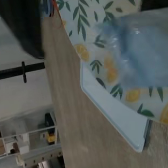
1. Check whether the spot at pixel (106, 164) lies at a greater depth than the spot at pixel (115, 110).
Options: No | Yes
Yes
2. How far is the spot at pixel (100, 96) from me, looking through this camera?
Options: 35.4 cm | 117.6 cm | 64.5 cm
35.4 cm
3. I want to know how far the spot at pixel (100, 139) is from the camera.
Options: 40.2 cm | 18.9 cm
40.2 cm
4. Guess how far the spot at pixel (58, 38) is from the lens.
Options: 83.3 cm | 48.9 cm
48.9 cm
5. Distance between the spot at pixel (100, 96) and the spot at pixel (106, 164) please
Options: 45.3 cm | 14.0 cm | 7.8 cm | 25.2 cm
14.0 cm
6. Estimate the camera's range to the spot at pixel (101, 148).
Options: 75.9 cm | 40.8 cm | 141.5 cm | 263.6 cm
40.8 cm
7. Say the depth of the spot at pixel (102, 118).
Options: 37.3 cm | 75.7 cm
37.3 cm
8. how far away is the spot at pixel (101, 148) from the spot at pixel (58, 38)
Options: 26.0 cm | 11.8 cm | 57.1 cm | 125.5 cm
26.0 cm
